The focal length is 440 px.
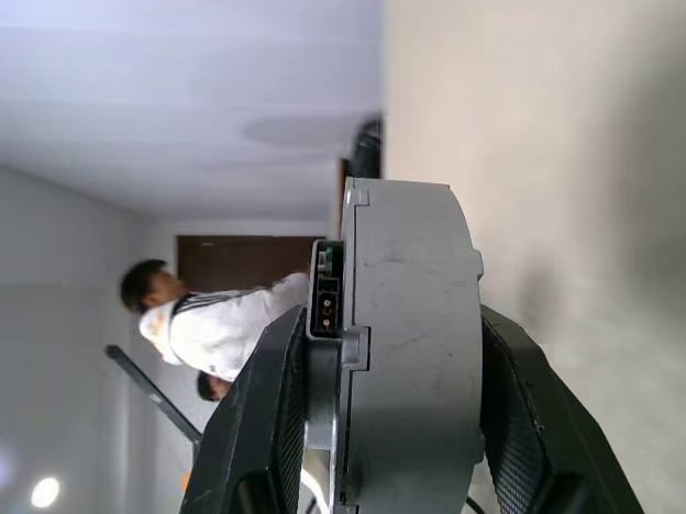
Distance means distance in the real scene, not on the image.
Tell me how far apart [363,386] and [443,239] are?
33 mm

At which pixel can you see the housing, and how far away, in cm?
(415, 344), 7.5 cm

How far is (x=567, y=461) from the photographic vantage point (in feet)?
0.201

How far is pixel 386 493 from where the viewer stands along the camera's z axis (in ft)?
0.243

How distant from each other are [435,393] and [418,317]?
0.043 ft

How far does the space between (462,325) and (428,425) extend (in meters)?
0.018

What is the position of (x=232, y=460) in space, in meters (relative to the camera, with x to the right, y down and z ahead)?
(-0.016, 0.029, 0.060)

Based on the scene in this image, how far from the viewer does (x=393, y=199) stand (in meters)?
0.093

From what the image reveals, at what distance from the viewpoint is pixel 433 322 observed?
0.076 metres

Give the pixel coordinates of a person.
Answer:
[223,323]

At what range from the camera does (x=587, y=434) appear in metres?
0.064

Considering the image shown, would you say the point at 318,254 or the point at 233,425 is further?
the point at 318,254

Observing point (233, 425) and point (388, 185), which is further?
point (388, 185)

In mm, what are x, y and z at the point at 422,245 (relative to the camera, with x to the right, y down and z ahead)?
(16, -2, 85)

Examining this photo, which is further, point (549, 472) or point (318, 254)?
point (318, 254)

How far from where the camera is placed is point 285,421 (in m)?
0.067

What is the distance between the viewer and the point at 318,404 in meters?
0.084

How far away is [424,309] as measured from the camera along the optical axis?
0.077m

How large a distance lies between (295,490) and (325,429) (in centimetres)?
1.6
